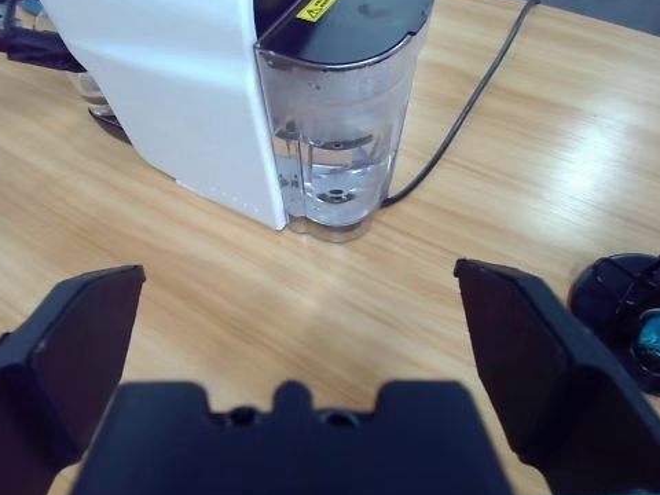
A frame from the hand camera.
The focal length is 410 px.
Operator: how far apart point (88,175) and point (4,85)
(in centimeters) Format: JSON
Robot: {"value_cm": 21.6}
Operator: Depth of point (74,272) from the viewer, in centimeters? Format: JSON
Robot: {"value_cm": 34.5}
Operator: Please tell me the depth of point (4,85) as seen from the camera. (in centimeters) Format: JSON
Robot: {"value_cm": 48.8}
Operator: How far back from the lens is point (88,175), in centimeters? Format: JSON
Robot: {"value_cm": 40.5}
